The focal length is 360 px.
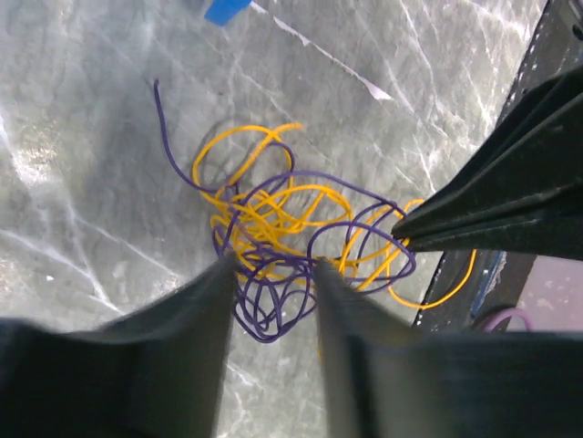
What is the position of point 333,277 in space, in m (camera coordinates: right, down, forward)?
(0.014, 0.018, 0.115)

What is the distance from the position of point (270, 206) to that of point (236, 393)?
11.8 cm

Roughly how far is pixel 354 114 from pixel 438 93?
0.071 metres

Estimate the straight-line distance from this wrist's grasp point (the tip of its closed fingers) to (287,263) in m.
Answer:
0.063

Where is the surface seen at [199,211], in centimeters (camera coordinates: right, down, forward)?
(-4.7, -0.5, 18.4)

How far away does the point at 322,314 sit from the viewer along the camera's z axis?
0.353 feet

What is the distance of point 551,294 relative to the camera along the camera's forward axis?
1.182 ft

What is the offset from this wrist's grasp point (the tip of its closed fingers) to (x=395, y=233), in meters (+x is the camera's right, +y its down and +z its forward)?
(0.050, -0.013, -0.001)

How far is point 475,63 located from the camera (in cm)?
24.9

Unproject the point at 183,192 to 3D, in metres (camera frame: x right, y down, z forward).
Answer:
(-0.053, -0.015, 0.178)

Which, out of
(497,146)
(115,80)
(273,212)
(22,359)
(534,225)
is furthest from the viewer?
(273,212)

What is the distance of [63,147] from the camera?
15.2cm

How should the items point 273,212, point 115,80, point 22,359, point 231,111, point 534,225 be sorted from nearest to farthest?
point 22,359 < point 534,225 < point 115,80 < point 231,111 < point 273,212

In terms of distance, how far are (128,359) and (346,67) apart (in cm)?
19.6

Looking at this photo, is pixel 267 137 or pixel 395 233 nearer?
pixel 395 233

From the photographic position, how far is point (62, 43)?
144 mm

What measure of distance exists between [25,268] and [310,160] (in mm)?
149

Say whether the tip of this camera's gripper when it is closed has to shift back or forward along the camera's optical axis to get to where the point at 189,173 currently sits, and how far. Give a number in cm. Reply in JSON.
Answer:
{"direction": "forward", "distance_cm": 2.8}

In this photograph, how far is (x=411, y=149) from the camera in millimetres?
239

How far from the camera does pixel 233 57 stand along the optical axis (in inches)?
6.89

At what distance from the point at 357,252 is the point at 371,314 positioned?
154 millimetres

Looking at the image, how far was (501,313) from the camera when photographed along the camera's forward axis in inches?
12.44

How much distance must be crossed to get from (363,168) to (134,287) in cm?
14.9

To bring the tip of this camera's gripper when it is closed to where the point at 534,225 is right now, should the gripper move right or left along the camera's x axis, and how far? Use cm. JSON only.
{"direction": "right", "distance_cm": 7.3}

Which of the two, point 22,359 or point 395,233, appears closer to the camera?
point 22,359

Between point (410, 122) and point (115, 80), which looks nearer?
point (115, 80)

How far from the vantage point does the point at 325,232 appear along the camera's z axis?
22.3 centimetres
